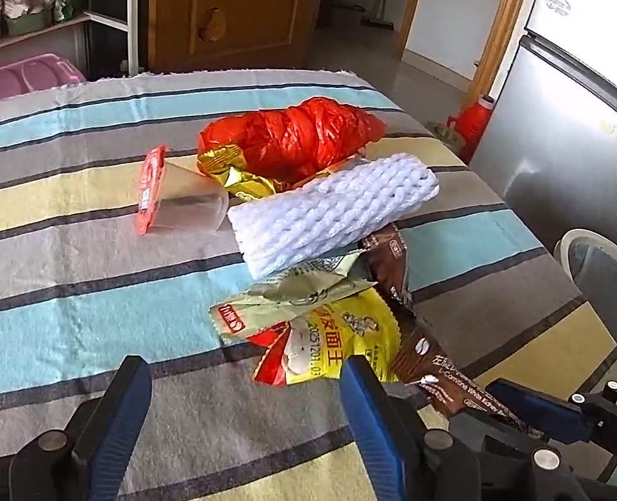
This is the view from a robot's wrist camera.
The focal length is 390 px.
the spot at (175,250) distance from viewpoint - 19.4 centimetres.
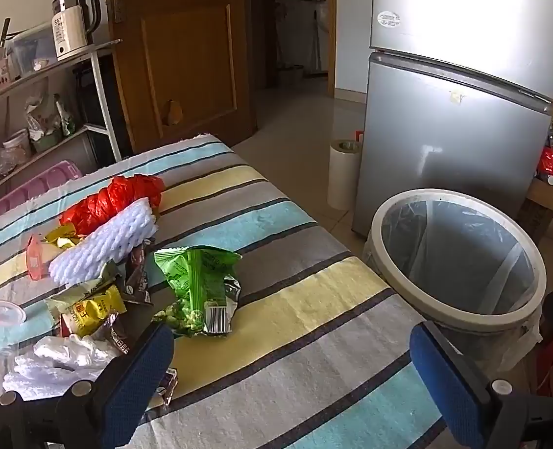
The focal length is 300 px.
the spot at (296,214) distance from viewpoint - 30.3 centimetres.
